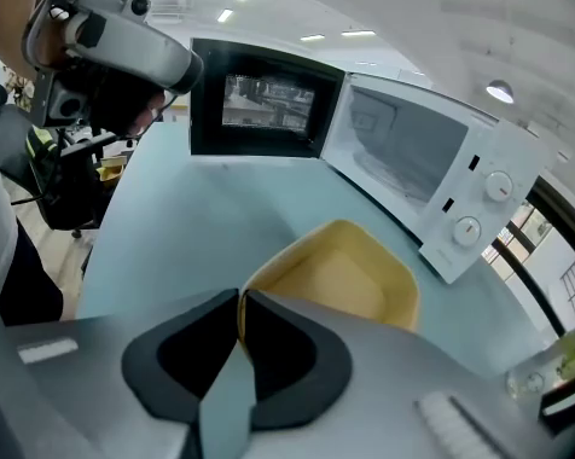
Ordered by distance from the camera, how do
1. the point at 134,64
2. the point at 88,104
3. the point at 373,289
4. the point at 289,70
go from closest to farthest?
1. the point at 134,64
2. the point at 88,104
3. the point at 373,289
4. the point at 289,70

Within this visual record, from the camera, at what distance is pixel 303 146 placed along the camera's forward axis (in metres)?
0.49

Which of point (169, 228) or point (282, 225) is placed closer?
point (169, 228)

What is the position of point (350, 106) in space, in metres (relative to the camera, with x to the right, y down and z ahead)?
(0.185, -0.316, 0.430)

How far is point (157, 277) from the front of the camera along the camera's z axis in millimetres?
182

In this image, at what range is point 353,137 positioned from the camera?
1.665 feet

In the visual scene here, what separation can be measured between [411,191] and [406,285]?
0.30 metres

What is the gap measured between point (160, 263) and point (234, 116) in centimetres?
33.7

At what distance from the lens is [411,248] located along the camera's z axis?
1.088 ft

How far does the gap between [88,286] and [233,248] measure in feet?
0.64

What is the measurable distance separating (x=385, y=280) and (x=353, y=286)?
3.8cm

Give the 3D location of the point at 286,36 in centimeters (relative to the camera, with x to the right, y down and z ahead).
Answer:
(35.3, -568.5, 381.6)

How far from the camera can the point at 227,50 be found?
23.2cm

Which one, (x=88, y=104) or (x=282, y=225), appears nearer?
(x=88, y=104)

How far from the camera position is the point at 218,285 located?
0.654 ft

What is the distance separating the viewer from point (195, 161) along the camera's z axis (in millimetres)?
381

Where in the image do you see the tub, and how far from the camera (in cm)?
[344, 273], 19.5 cm

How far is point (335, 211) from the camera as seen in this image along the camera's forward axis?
0.36 m
